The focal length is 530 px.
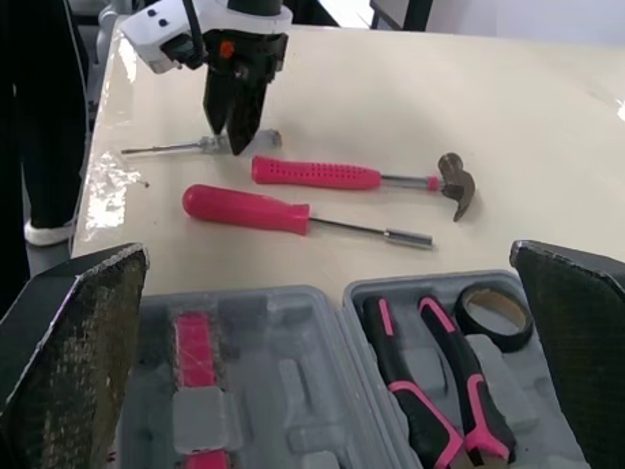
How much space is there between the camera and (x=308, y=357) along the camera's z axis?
274 millimetres

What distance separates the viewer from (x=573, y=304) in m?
0.084

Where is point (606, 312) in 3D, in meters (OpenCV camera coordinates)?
(0.041, 0.011, 0.076)

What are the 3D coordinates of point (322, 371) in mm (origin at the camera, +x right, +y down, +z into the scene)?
(4, 69, 269)

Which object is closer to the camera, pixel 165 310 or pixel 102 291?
pixel 102 291

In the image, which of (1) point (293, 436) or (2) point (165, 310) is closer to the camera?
(1) point (293, 436)

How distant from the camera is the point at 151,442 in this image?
0.734ft

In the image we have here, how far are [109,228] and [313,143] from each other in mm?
196

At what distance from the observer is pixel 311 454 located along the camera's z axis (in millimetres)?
231

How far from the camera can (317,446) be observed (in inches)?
9.37

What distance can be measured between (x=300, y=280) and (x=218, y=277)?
0.165 feet

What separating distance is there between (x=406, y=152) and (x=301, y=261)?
185 millimetres

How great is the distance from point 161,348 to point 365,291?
11.9cm

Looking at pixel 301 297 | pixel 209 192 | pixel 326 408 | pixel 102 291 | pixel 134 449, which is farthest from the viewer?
pixel 209 192

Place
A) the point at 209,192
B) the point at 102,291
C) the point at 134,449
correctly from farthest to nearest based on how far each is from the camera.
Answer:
the point at 209,192
the point at 134,449
the point at 102,291

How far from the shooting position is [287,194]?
0.402 meters

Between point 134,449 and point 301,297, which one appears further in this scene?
point 301,297

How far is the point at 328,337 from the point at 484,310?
0.336 ft

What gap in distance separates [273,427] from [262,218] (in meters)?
0.158

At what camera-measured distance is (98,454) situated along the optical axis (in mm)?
73

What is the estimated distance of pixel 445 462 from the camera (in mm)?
235

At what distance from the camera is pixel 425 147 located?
49.1 cm

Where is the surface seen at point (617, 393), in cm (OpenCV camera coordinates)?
(4.1, 2.1, 7.4)
